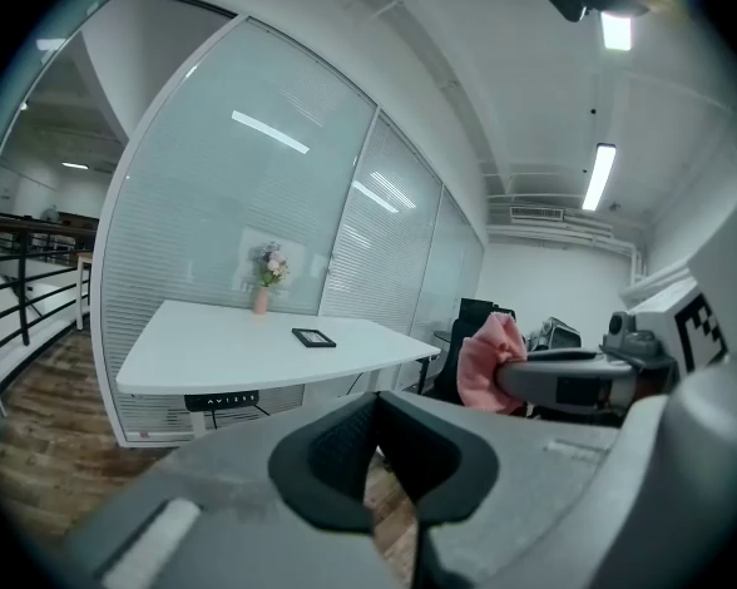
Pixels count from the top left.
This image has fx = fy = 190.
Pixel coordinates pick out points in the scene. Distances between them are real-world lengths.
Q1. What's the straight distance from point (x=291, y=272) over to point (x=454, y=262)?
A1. 208.7 centimeters

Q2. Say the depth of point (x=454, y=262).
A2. 233.5 centimeters

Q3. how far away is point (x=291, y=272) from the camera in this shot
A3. 94.5 centimeters

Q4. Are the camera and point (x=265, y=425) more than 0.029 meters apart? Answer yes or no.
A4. yes

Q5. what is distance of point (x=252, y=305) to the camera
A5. 83.4 centimeters

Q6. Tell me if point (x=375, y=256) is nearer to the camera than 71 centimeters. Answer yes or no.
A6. no

